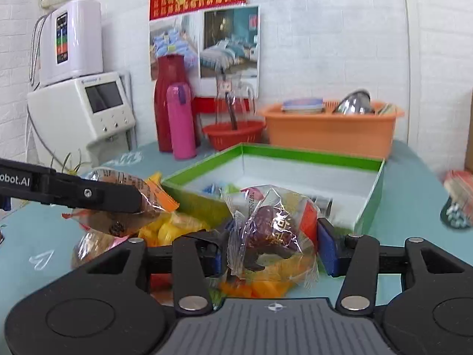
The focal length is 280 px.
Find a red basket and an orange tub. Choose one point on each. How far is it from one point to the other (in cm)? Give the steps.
Red basket: pixel (222, 137), depth ≈ 69.2 cm
Orange tub: pixel (366, 136), depth ≈ 53.2 cm
Difference across the image ≈ 31.7 cm
Depth difference = 69.2 - 53.2 = 16.0 cm
Distance = √(difference across the image² + depth difference²) = √(31.7² + 16.0²) = 35.5 cm
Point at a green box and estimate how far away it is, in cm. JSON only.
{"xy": [351, 181], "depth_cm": 43.7}
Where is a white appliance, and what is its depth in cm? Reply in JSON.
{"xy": [71, 30], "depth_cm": 65.2}
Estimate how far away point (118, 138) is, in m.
0.872
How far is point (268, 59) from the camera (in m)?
0.773
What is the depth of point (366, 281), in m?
0.065
